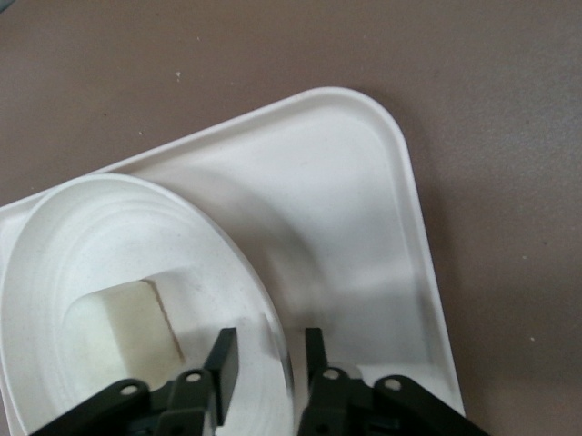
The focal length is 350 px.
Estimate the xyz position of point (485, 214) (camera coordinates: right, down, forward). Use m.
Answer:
(0.076, -0.002, 0.138)

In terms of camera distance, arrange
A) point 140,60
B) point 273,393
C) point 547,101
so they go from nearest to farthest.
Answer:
point 547,101
point 273,393
point 140,60

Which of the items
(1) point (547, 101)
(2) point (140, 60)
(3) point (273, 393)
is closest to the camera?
(1) point (547, 101)

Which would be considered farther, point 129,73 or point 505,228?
point 129,73

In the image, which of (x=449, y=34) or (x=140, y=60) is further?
(x=140, y=60)

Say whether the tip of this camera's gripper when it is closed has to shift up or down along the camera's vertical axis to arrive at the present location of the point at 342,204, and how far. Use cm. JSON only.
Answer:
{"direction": "up", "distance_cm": 6.6}

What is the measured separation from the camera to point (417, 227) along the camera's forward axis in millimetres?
143

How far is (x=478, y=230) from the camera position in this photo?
0.14m

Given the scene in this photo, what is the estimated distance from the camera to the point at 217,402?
129 millimetres

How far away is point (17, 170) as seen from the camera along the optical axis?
245mm

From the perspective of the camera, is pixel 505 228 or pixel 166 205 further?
pixel 166 205

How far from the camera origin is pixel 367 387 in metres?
0.12

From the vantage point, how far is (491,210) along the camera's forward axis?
137mm

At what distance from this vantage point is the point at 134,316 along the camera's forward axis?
0.18 m

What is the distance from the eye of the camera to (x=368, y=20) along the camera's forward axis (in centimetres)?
14.8

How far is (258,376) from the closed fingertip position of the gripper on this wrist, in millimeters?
23

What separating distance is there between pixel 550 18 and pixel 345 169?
9.0 cm

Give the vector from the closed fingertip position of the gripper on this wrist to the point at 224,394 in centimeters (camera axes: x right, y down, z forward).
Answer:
(-1.6, 0.8, -3.0)

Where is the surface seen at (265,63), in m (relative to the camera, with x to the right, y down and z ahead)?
(-0.013, -0.075, 0.167)

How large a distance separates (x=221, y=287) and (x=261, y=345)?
0.116ft

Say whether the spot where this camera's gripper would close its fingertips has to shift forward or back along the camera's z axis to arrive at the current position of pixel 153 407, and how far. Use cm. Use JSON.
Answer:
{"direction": "back", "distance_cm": 5.5}

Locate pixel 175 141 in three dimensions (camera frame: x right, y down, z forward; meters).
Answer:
(-0.062, -0.041, 0.184)

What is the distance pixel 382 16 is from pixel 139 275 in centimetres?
17.9

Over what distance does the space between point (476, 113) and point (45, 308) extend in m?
0.26

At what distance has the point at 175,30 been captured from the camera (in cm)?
18.5

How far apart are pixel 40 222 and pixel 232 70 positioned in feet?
0.44

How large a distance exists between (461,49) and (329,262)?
0.10 metres
